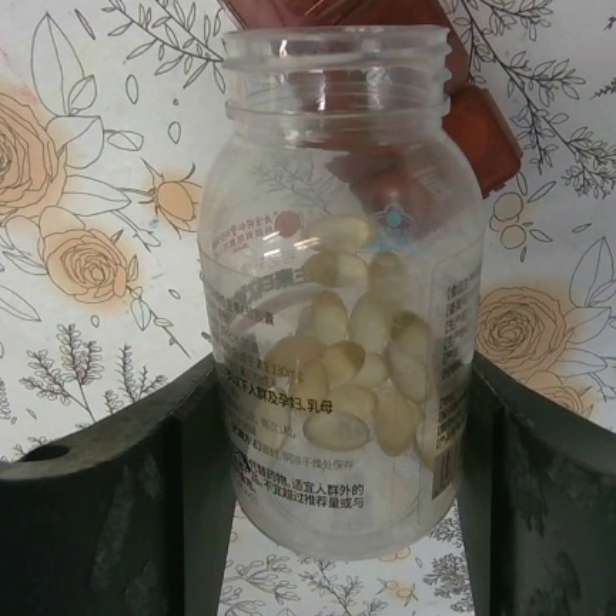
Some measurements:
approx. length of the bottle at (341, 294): 9.2 centimetres
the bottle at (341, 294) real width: 4.8 centimetres
